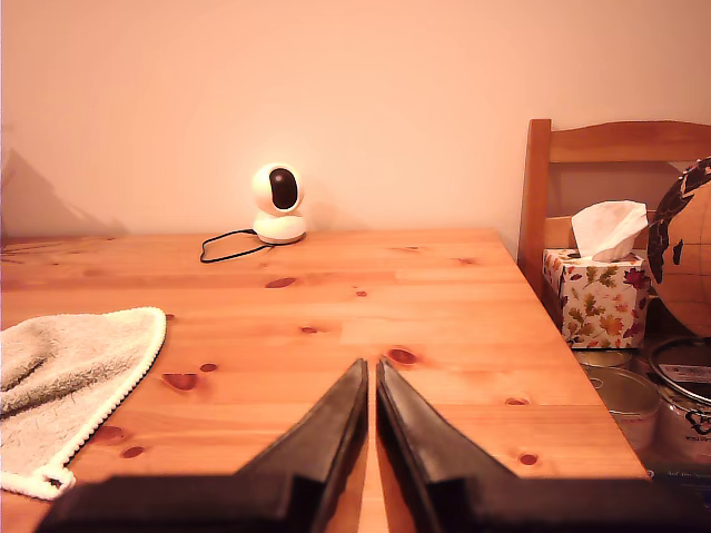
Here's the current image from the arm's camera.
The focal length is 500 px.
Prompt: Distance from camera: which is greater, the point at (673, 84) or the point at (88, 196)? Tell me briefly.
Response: the point at (88, 196)

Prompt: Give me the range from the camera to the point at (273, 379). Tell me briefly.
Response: 42.4 cm from the camera.

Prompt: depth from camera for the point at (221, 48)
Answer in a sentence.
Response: Its depth is about 76.7 cm.

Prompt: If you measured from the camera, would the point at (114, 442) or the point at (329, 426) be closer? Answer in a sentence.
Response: The point at (329, 426) is closer to the camera.

